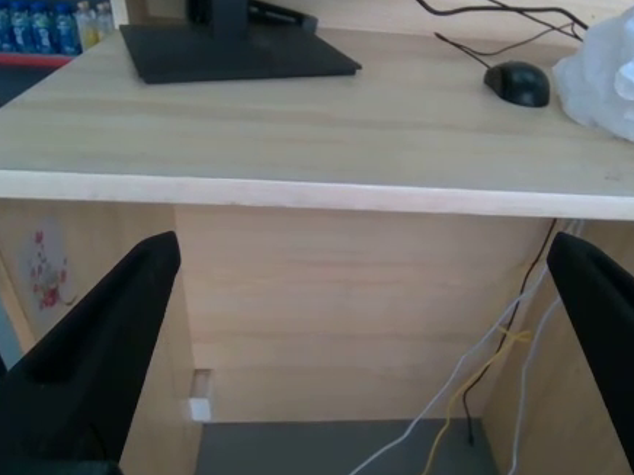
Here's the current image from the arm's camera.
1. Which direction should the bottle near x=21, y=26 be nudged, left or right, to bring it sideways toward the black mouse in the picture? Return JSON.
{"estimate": "right"}
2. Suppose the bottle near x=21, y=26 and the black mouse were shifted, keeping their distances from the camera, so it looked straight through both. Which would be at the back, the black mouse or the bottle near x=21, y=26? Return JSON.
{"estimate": "the bottle"}
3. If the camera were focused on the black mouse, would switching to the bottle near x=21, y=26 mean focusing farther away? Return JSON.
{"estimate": "yes"}
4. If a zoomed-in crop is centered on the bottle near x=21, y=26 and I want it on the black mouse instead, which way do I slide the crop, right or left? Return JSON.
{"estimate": "right"}
